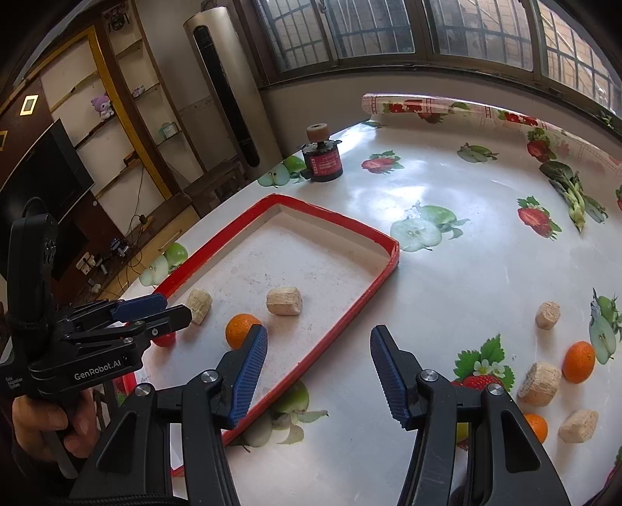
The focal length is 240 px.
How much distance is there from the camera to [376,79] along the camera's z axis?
3.412ft

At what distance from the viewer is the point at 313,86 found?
1331 mm

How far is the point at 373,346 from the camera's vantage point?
0.114m

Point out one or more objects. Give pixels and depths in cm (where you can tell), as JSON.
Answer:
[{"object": "dark red motor-like can", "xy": [323, 160], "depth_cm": 34.3}, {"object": "red-rimmed tray", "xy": [347, 317], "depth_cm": 17.7}, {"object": "red fruit", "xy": [164, 339]}]

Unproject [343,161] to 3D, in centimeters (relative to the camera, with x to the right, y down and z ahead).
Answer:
(4.7, -19.5, 40.7)

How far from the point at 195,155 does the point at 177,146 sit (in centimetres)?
19.2

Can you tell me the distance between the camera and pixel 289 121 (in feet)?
5.699

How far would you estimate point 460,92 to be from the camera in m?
0.776

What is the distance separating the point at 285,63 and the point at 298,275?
7.022 ft

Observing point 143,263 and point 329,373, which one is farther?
point 143,263

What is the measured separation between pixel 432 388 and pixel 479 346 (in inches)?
5.04

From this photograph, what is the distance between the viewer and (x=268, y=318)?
0.224m

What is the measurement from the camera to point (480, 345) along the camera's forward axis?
0.155 metres

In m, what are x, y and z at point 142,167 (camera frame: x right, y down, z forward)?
(-1.433, -0.824, 1.438)

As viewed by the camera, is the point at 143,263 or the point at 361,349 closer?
the point at 361,349

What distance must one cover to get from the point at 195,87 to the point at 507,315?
2348 mm

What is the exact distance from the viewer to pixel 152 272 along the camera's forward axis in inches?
12.05

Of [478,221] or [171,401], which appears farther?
[478,221]
